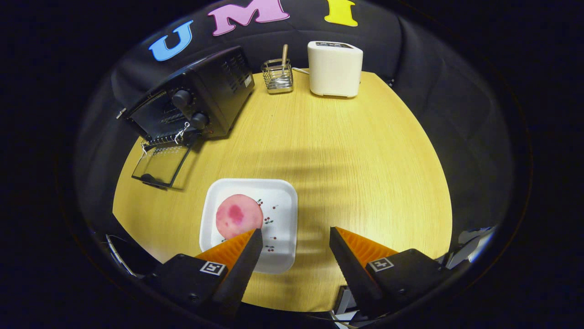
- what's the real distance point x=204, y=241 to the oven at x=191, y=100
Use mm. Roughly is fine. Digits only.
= 266
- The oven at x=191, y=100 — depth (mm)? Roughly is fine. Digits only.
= 184
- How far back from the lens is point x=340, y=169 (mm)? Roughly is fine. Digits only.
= 235
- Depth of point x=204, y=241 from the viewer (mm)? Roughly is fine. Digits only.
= 175
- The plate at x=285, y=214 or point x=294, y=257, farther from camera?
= plate at x=285, y=214
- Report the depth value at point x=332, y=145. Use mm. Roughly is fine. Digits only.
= 262
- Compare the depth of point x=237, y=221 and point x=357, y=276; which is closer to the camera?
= point x=357, y=276
